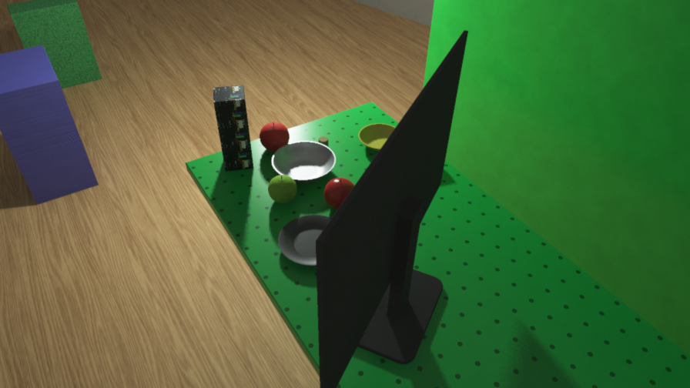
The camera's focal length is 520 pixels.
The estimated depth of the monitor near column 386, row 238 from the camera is 2.7 feet.
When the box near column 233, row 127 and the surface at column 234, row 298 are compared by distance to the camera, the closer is the box near column 233, row 127.
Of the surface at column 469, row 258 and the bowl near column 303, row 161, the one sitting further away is the bowl near column 303, row 161.
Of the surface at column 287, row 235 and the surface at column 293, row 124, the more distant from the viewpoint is the surface at column 293, row 124.
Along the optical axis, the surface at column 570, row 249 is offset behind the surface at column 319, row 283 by 2.8 feet.
